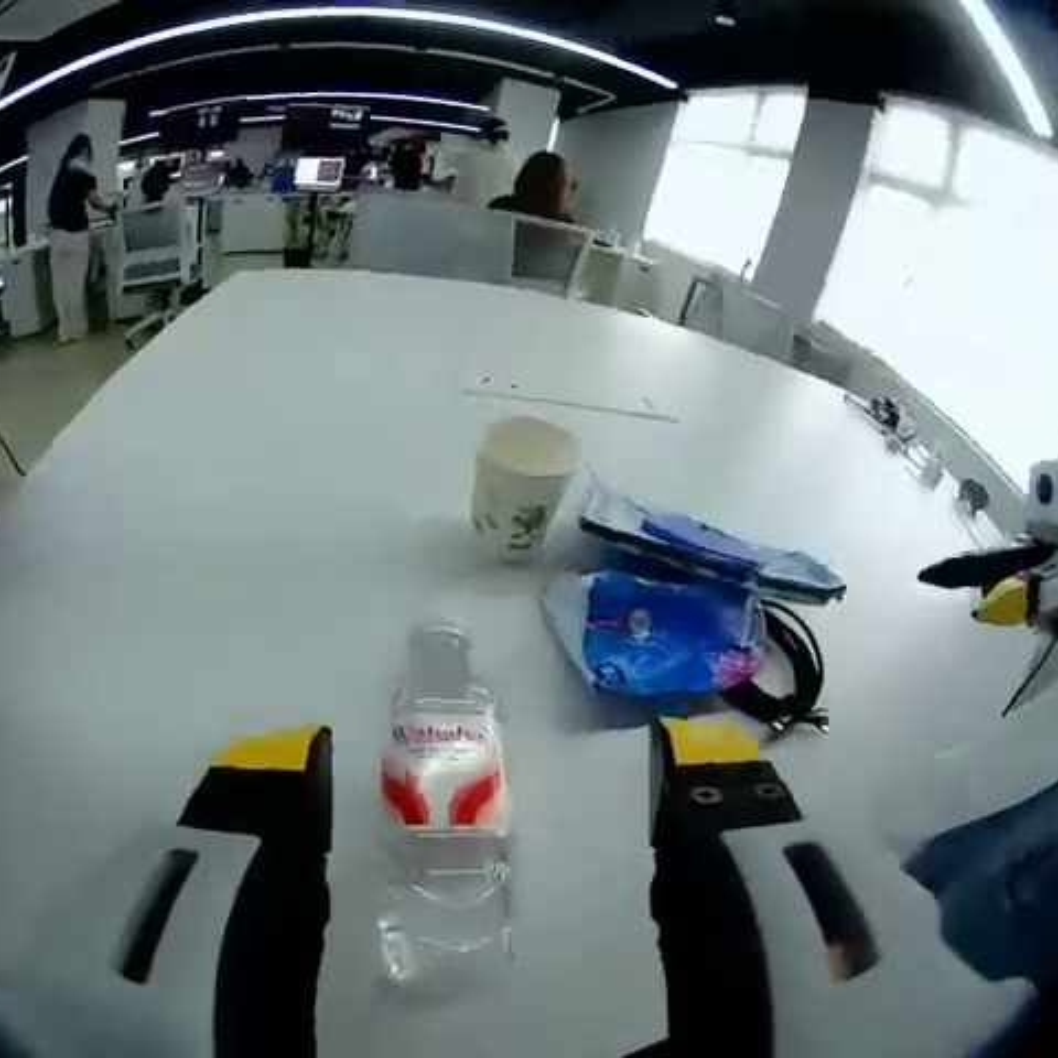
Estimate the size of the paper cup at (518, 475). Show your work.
Actual size ≈ 9.6 cm
Edges: (486, 550), (543, 421)
Apparent size = √((543 − 486)² + (550 − 421)²) = 141 px
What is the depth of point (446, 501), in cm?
35.8
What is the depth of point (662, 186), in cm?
337.3
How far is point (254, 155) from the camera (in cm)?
320.3
